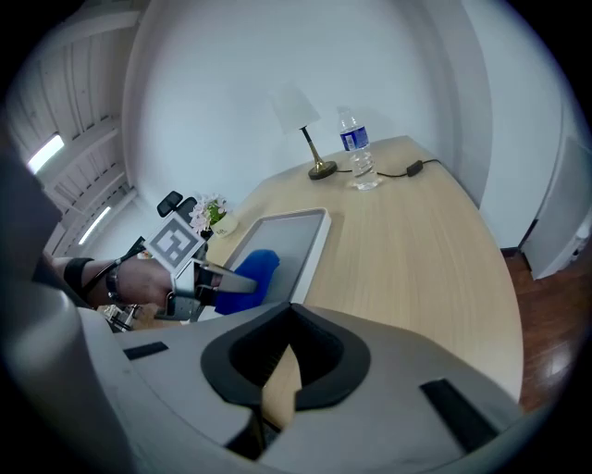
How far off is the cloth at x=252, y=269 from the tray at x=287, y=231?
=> 14.8 centimeters
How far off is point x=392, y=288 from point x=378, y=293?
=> 2.1 centimeters
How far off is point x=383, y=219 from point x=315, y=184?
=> 33.7 centimeters
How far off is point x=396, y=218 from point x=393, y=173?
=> 20.4 centimeters
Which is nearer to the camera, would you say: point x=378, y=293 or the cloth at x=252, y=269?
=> point x=378, y=293
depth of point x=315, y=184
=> 53.4 centimeters
